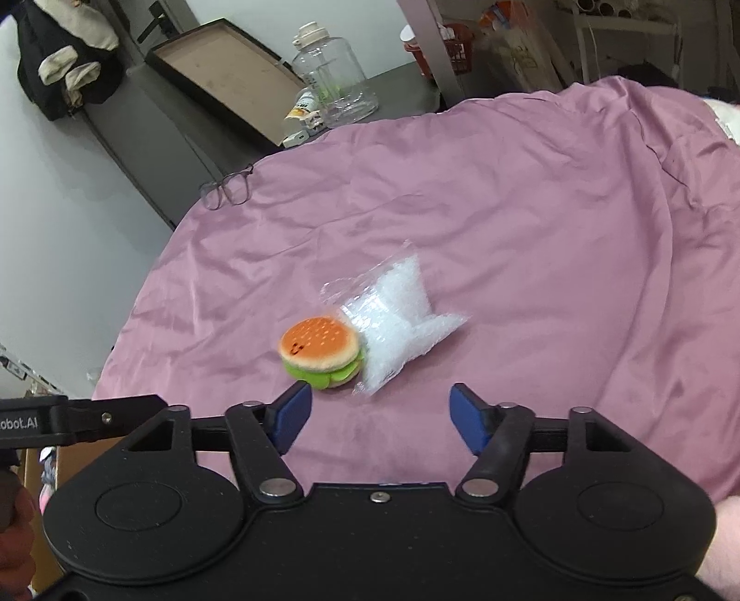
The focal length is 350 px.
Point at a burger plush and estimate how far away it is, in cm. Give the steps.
Location: (319, 351)
Opposite edges: (283, 362), (359, 343)
Size in the image = sqrt((359 - 283)^2 + (362 - 343)^2) = 78 px
Real size: about 5.1 cm
Depth = focal length * real size / size in the image = 350 * 5.1 / 78 = 22.9 cm
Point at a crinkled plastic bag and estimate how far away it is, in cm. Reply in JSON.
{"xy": [386, 305], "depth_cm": 20.1}
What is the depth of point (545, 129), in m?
0.30
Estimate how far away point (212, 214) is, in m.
0.50
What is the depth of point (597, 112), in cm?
28.6
